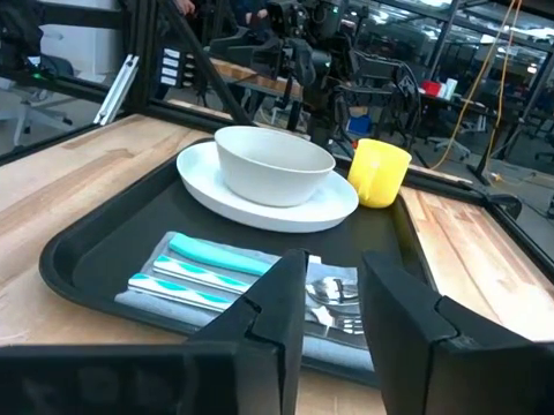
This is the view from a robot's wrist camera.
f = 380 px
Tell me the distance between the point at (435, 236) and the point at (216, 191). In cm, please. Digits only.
33.0
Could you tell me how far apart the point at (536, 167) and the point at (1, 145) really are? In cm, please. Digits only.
496.8
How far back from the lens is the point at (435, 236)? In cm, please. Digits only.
55.4
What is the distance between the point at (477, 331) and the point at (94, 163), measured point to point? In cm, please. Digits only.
54.4
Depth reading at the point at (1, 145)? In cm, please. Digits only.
235.7
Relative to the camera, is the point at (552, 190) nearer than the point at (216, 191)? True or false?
False
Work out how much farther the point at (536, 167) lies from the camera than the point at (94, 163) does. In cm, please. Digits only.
360.5
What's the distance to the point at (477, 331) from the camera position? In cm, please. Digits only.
5.9
